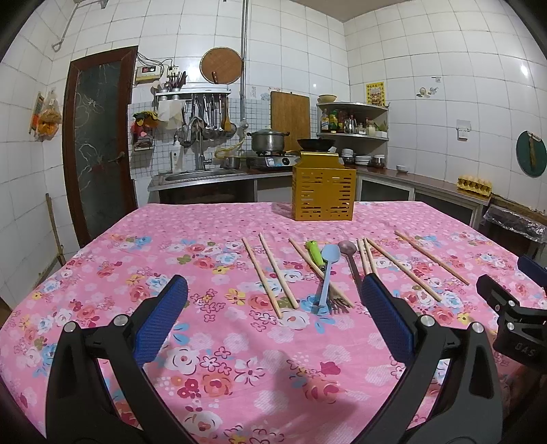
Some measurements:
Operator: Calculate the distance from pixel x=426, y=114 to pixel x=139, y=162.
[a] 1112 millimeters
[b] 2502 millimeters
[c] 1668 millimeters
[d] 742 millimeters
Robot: b
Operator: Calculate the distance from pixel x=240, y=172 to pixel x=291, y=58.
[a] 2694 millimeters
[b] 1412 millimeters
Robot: b
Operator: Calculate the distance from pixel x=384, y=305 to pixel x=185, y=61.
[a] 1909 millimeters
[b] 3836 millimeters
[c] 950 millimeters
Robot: a
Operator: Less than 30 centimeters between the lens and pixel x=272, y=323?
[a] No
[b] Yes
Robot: b
